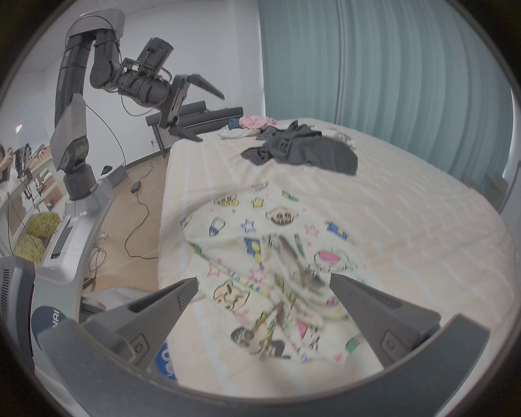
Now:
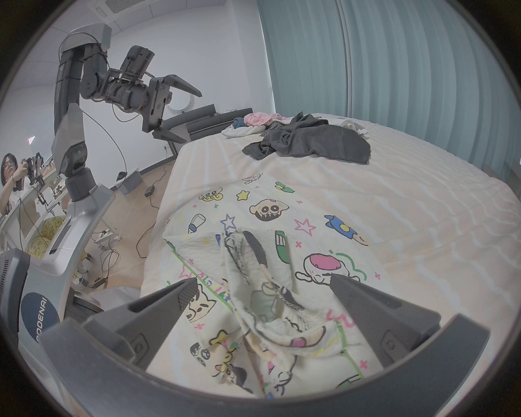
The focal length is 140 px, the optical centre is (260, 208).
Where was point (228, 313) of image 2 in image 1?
[264, 300]
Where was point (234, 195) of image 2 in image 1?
[249, 202]
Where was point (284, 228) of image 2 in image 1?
[297, 231]
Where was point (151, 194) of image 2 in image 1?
[137, 190]
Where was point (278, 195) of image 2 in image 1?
[286, 203]
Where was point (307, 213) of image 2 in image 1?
[312, 220]
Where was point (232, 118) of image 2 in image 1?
[223, 116]
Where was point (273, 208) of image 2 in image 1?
[286, 215]
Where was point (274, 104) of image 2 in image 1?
[264, 105]
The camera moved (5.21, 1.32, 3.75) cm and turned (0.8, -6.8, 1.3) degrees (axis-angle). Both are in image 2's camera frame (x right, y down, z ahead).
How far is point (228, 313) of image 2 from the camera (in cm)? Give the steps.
Same point in image 1: (264, 300)
Lens distortion: too large to triangulate
Depth ~ 11.0 cm
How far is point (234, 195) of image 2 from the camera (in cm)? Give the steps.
Same point in image 1: (249, 202)
Lens distortion: small
With the camera's turn undone = (249, 202) rotated by (-0.8, 6.8, -1.3) degrees = (266, 204)
Shift in x = 266 - 234 = 32 px
Pixels from centre = 266 - 260 = 6 px
Depth = (focal length * move right - pixels from centre * move ahead) / shift = (140 * 5.21 - 6 * 3.75) / 32 = (729.4 - 22.5) / 32 = 706.9 / 32 = 22.1 cm
